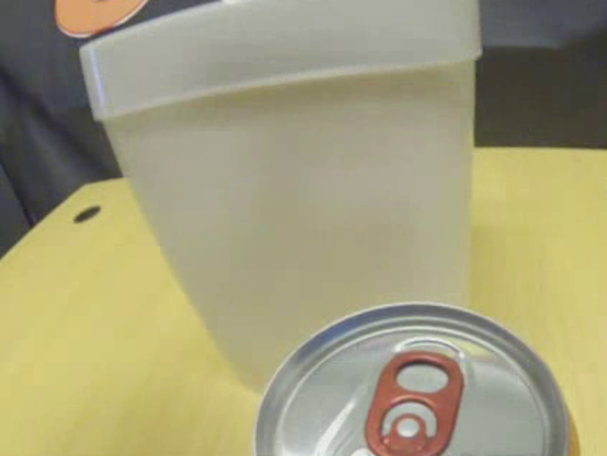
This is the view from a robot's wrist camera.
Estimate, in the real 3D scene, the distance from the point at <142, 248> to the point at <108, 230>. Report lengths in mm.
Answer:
Looks like 132 millimeters.
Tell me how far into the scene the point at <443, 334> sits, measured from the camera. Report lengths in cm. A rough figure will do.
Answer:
It's 10 centimeters away.
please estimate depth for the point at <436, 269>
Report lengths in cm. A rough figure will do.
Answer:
Depth: 23 centimeters.
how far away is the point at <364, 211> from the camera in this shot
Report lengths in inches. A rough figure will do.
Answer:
Estimated at 9 inches.
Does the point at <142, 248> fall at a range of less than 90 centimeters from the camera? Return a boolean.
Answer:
true
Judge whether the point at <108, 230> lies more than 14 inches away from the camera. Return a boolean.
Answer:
true
